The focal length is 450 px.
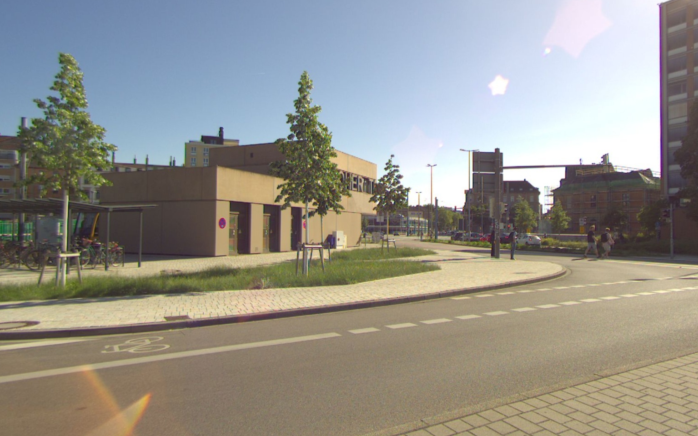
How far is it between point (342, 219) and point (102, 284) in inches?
1039

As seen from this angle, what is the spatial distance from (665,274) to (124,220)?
26.1 m

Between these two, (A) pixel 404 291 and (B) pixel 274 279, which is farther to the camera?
(B) pixel 274 279

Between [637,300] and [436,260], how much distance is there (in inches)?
454

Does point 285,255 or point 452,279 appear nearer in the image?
point 452,279

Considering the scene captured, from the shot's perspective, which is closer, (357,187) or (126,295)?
(126,295)

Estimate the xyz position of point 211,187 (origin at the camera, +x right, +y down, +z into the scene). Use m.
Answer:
(-7.15, -1.55, 23.36)

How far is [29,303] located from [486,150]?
919 inches

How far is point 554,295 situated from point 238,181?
19.0m

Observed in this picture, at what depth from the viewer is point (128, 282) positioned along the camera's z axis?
37.0ft

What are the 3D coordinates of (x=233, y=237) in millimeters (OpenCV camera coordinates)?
(-6305, 1000, 24612)

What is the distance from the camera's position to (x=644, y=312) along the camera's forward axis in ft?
24.6

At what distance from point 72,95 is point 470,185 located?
807 inches

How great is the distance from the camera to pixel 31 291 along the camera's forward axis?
33.7 feet

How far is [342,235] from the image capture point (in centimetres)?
3562

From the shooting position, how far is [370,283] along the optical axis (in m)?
11.5

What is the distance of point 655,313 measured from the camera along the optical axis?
7.38m

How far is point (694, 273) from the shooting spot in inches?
568

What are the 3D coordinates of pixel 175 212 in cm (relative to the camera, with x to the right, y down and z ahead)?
(-938, -25, 2444)

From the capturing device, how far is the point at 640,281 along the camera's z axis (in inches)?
471

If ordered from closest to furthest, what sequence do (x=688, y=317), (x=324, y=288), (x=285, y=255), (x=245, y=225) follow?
(x=688, y=317) → (x=324, y=288) → (x=285, y=255) → (x=245, y=225)

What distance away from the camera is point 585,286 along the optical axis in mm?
10930

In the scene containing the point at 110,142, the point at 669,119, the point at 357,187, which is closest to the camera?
the point at 110,142
